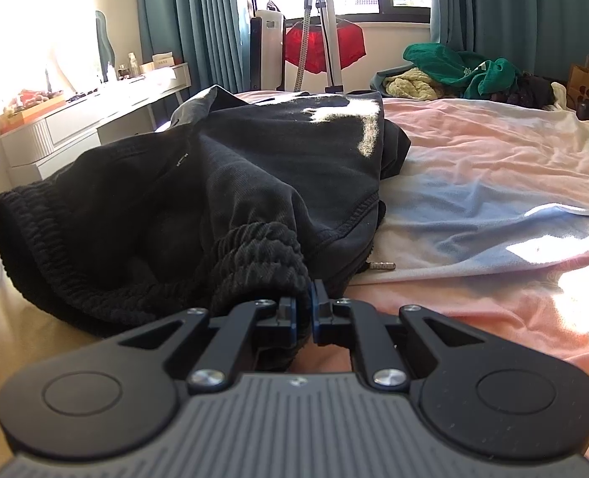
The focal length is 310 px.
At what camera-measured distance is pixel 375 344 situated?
7.0cm

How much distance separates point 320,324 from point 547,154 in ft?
1.843

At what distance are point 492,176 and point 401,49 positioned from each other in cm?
149.2

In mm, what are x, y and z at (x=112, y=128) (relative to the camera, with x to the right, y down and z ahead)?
(-1134, -657, 1604)

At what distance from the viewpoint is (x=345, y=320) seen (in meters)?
0.093

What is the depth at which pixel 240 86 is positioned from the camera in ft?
5.649

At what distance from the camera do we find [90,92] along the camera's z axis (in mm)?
1111

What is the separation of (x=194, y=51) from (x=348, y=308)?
2083 millimetres

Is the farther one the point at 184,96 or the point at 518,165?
the point at 184,96

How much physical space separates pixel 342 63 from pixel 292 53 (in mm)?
232

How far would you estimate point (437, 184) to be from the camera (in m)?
0.353

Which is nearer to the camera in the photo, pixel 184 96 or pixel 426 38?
pixel 426 38

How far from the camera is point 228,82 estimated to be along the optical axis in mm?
1727

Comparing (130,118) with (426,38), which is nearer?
(426,38)

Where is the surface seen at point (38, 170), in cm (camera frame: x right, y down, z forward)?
(-99.0, -23.7, 87.8)

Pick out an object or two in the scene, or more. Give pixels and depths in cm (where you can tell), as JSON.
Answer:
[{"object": "ribbed elastic waistband", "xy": [258, 255]}, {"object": "pink bed sheet", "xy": [503, 155], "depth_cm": 40.3}]

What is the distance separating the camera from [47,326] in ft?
0.729

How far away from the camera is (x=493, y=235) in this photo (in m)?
0.257
